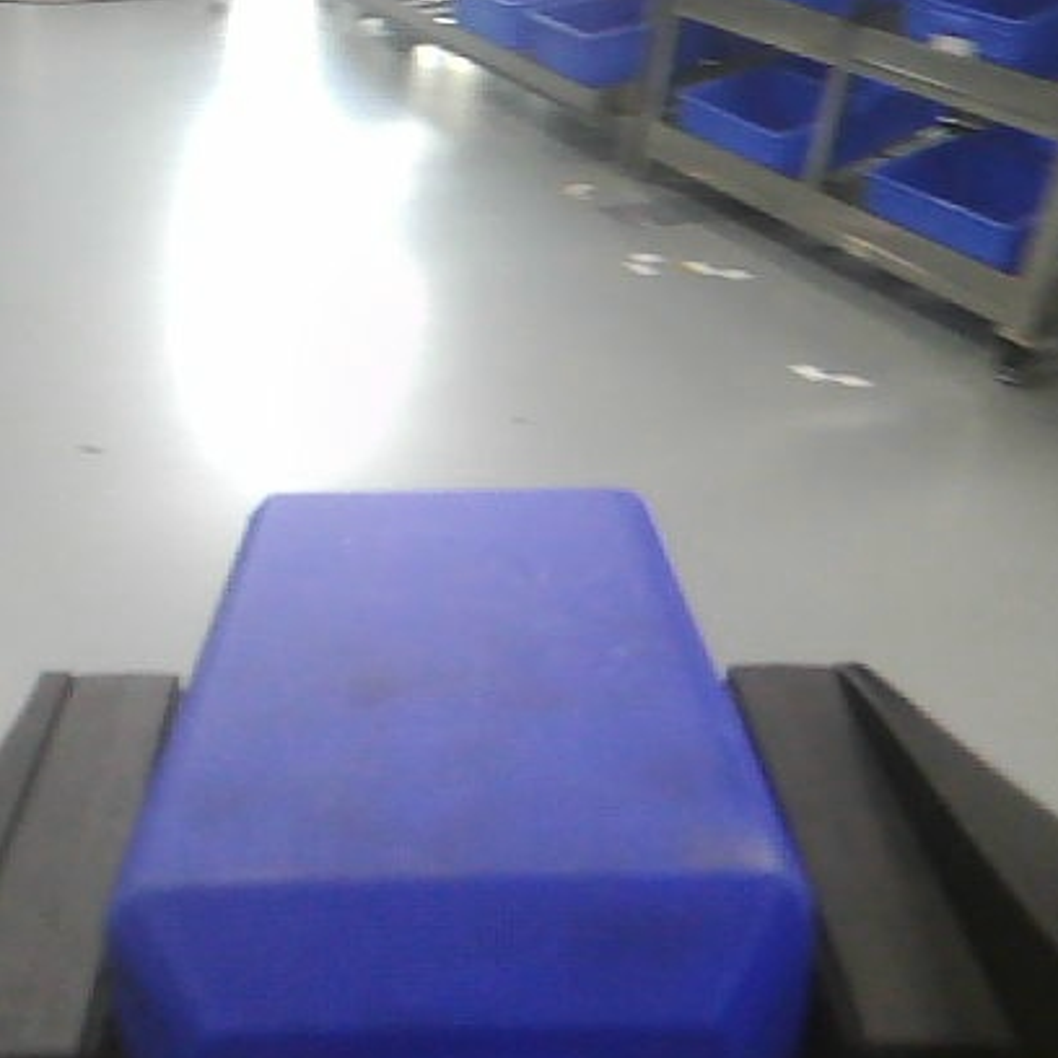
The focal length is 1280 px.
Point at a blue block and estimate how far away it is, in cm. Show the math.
Pixel: (462, 825)
Edge pixels: (154, 780), (766, 780)
Apparent size = 766 - 154 = 612 px
True size ~ 4.2 cm
Distance from the camera = focal length * true size / apparent size = 1280 * 4.2 / 612 = 8.8 cm
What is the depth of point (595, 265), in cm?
295.6
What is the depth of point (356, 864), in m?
0.080
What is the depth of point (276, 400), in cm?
228.9
